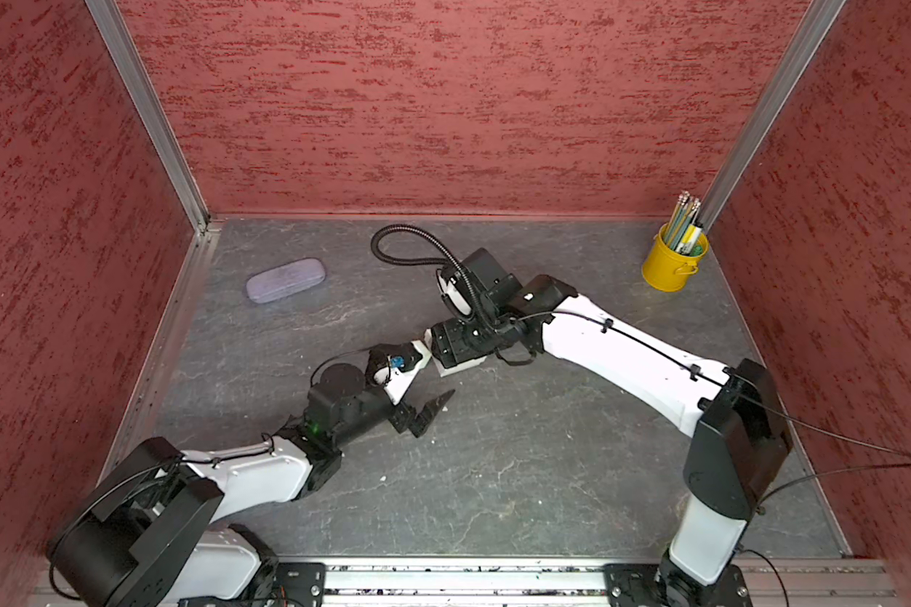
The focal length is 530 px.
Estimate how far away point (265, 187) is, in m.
1.20
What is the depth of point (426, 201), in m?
1.23
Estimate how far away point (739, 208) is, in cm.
115.8
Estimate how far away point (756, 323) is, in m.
1.09
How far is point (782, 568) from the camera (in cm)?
79.5
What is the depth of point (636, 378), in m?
0.52
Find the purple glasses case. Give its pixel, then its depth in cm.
(281, 280), 107.8 cm
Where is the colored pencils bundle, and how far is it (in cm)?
(683, 235), 105.4 cm
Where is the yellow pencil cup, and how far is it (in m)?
(662, 268), 1.055 m
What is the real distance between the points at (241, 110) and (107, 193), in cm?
29.0
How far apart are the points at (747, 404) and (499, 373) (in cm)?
51.2
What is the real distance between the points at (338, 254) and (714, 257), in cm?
87.7
